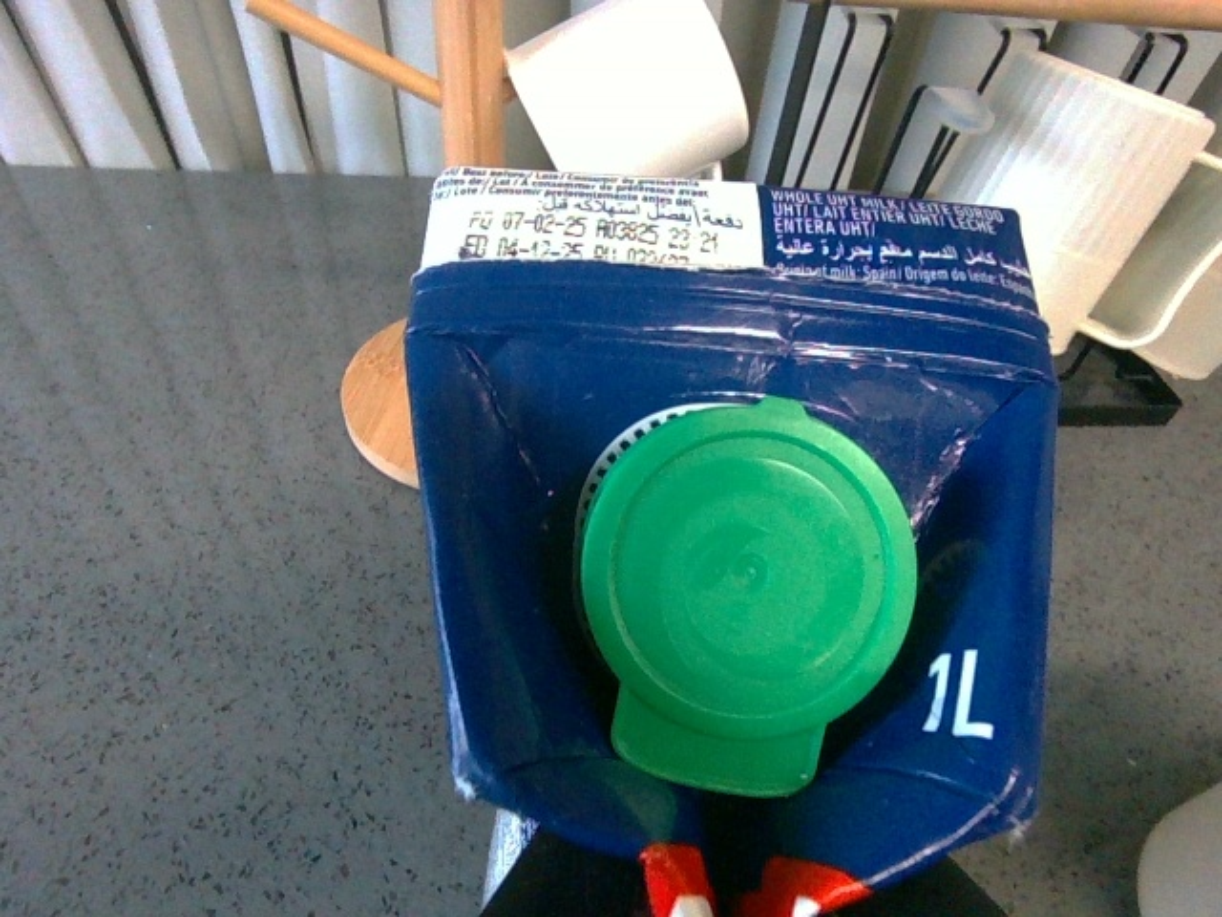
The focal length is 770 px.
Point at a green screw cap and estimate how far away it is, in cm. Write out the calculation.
Position in the image: (749, 553)
Edge pixels: (715, 407), (792, 791)
Size in pixels = sqrt((792 - 715)^2 + (791 - 407)^2) = 392 px
Actual size ≈ 3.6 cm
Depth = focal length * actual size / size in pixels = 770 * 3.6 / 392 = 7.1 cm
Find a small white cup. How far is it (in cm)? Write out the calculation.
Position in the image: (631, 90)
Edge pixels: (543, 140), (726, 49)
Size in pixels = sqrt((726 - 543)^2 + (140 - 49)^2) = 204 px
Actual size ≈ 6.6 cm
Depth = focal length * actual size / size in pixels = 770 * 6.6 / 204 = 24.9 cm
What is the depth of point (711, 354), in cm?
8.2
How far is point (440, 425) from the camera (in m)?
0.077
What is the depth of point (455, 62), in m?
0.241
